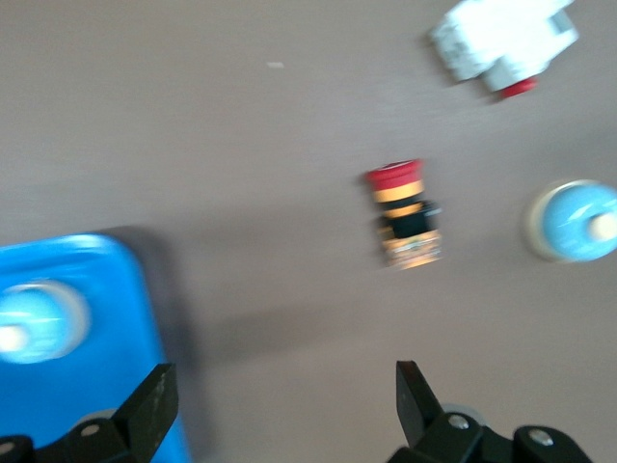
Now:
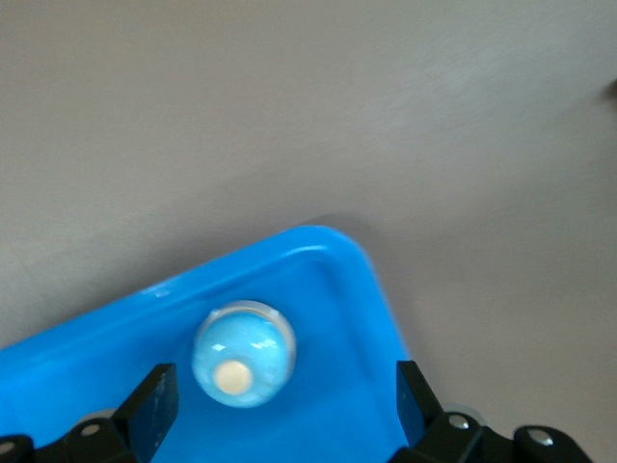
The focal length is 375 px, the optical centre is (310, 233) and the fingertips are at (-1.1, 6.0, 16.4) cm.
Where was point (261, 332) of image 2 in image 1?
[45, 308]
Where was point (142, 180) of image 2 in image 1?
out of view
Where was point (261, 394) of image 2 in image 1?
[33, 355]
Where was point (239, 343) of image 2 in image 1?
[19, 314]
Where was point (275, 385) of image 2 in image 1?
[49, 350]
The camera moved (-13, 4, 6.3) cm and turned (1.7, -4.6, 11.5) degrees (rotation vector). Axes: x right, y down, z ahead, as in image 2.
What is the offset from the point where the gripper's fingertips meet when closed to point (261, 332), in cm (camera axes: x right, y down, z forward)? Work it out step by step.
Same point in image 1: (45, 308)
Lens distortion: small
Corrected for the turn = (45, 308) rotated by (-1.7, 4.6, -11.5) degrees = (106, 362)
Parallax in x = 106 - 261 = -155 px
Pixels from centre = 106 - 310 = -204 px
Depth = (focal length * move right - pixels from centre * move ahead) / parallax = (375 * (-13) - (-204) * 6.3) / (-155) = (-4875 - (-1285.2)) / (-155) = -3589.8 / (-155) = 23.2 cm
Right of the camera = (x - centre x) * depth / focal length = (261 - 310) * 23.2 / 375 = -3.0 cm
Down from the camera = (y - centre y) * depth / focal length = (332 - 233) * 23.2 / 375 = 6.1 cm
From the fingertips = (right, down, depth) - fingertips = (-3.0, 6.1, 23.2) - (-1.1, 6.0, 16.4) = (-1.9, 0.1, 6.8) cm
Between the fingers? no
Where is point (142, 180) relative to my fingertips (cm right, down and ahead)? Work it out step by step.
Same point in image 1: out of view, so can't triangulate
Depth by eye ≈ 24.3 cm
Right of the camera = (x - centre x) * depth / focal length = (142 - 310) * 24.3 / 375 = -10.9 cm
Down from the camera = (y - centre y) * depth / focal length = (180 - 233) * 24.3 / 375 = -3.4 cm
From the fingertips = (right, down, depth) - fingertips = (-10.9, -3.4, 24.3) - (-1.1, 6.0, 16.4) = (-9.8, -9.4, 7.9) cm
Between the fingers? no
